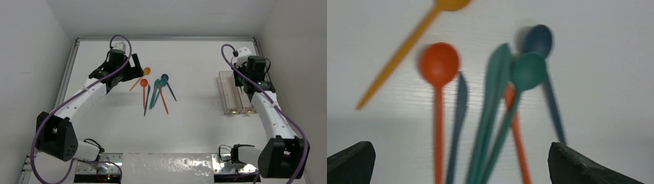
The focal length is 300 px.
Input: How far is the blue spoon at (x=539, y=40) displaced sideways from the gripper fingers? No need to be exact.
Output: 82 millimetres right.
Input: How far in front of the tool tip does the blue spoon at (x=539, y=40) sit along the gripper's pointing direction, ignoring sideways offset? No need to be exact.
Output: 194 millimetres.
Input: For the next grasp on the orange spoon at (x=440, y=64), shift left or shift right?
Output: Left.
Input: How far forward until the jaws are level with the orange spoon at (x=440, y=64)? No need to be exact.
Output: 150 millimetres.
